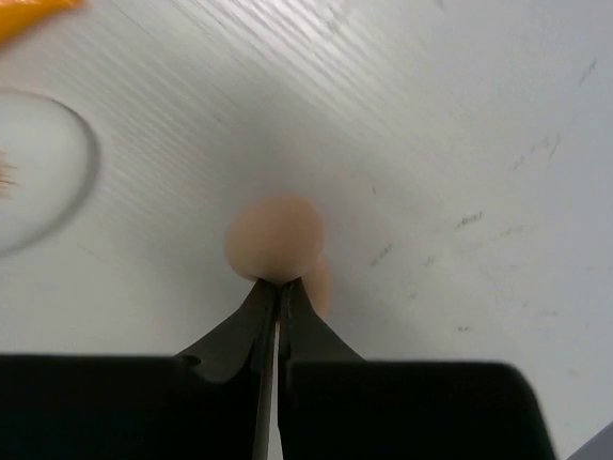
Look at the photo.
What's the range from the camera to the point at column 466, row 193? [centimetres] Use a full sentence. Looking through the camera, the point at column 466, row 193 is about 19.4 cm away.
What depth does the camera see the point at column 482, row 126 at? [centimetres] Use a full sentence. Relative to the camera, the point at column 482, row 126 sits at a depth of 18.4 cm.
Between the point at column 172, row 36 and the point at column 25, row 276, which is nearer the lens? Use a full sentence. Between the point at column 25, row 276 and the point at column 172, row 36, the one that comes first in depth is the point at column 172, row 36.
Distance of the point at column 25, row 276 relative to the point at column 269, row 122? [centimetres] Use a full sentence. The point at column 25, row 276 lies at a distance from the point at column 269, row 122 of about 13.5 cm.
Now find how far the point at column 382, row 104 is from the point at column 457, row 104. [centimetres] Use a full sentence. Measured in 3D, the distance from the point at column 457, row 104 to the point at column 382, row 104 is 3.3 cm.
